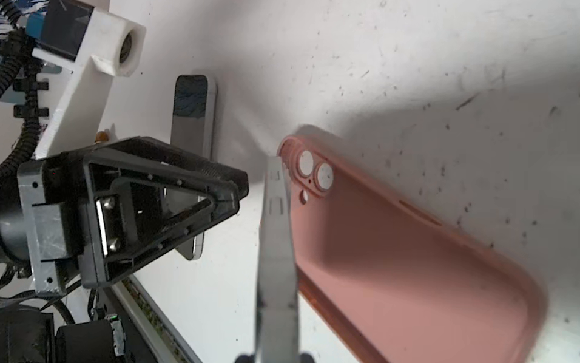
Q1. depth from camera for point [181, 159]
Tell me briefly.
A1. Point [181, 159] is at a depth of 25.4 cm.

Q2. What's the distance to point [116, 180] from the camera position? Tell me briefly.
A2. The camera is separated from point [116, 180] by 20.8 cm.

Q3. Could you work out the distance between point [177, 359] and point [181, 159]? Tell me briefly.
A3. Straight-line distance, point [177, 359] to point [181, 159]: 21.0 cm.

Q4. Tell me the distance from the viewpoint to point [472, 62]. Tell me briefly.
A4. The distance between the lens and point [472, 62] is 16.4 cm.

